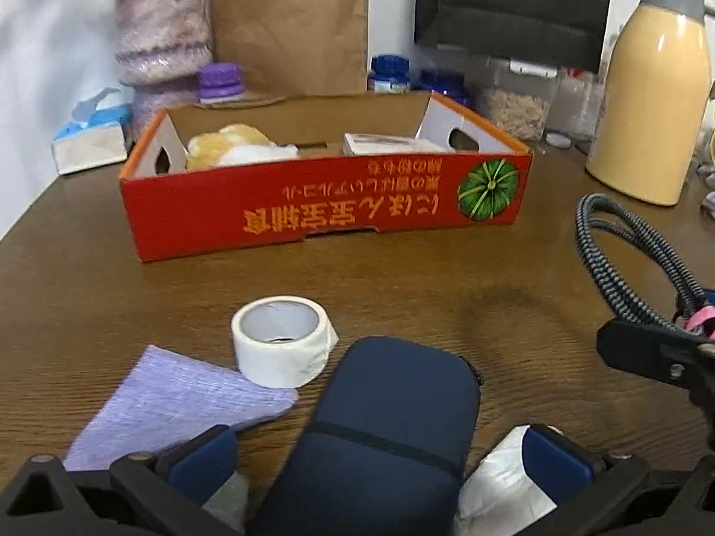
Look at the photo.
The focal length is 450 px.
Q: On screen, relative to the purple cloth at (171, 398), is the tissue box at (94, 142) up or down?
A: Up
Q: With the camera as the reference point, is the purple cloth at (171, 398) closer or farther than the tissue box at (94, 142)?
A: Closer
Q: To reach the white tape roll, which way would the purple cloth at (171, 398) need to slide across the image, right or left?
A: Right
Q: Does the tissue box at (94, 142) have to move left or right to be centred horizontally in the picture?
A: Right
